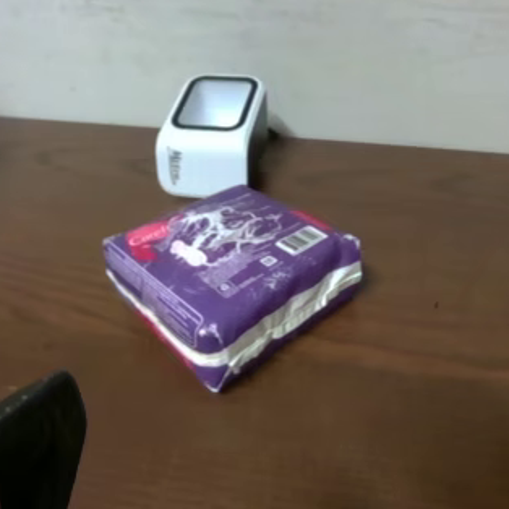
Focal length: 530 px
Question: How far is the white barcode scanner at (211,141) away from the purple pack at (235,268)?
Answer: The actual distance between the white barcode scanner at (211,141) and the purple pack at (235,268) is close to 193 millimeters.

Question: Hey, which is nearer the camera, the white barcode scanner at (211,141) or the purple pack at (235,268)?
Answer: In the depth comparison of the white barcode scanner at (211,141) and the purple pack at (235,268), the closer one is the purple pack.

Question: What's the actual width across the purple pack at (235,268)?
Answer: The physical width of the purple pack at (235,268) comes out to 119 millimeters.

